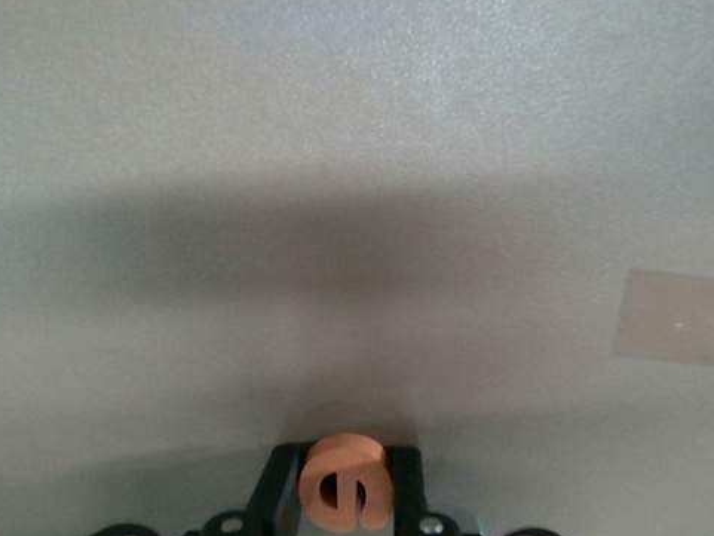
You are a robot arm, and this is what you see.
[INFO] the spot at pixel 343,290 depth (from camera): 15cm.
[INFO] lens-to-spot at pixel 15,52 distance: 14cm.
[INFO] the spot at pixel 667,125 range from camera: 14cm.
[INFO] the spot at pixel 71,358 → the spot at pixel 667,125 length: 16cm.
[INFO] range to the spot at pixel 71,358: 16cm.
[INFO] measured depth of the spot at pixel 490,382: 15cm.
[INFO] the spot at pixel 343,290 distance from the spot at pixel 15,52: 10cm.
